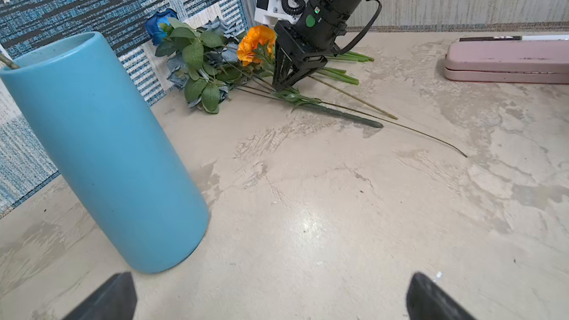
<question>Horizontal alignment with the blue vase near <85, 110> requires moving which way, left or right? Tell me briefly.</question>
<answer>Hmm, left.</answer>
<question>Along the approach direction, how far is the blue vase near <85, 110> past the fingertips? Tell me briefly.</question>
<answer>Estimated 13.2 cm.</answer>
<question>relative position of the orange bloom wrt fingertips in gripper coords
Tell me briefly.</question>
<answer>The fingertips need to go 0.7 cm to the left, 0.3 cm up and 43.5 cm forward.</answer>
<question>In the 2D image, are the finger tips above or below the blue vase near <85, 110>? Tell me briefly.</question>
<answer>The finger tips appear below the blue vase near <85, 110> in the 2D image.</answer>
